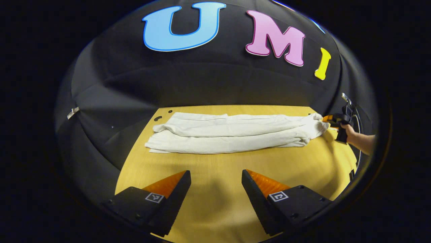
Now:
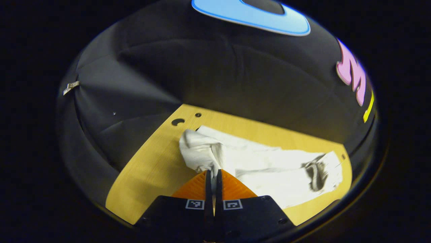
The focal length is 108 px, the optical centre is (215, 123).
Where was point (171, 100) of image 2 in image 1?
[151, 107]
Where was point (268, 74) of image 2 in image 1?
[199, 74]
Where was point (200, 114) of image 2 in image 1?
[171, 111]
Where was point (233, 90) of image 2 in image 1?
[185, 89]
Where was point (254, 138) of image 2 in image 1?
[208, 115]
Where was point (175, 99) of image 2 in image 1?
[153, 106]
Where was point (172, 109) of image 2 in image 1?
[153, 113]
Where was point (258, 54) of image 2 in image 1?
[189, 65]
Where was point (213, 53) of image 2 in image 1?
[166, 72]
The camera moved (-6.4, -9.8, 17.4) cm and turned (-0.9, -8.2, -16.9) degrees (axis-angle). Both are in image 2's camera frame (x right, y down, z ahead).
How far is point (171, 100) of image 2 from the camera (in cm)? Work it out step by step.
Match in image 1: (151, 107)
Lens distortion: too large to triangulate
Estimated depth ≈ 37.8 cm
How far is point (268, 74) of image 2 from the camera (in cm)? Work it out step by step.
Match in image 1: (199, 74)
Lens distortion: too large to triangulate
Estimated depth ≈ 20.5 cm
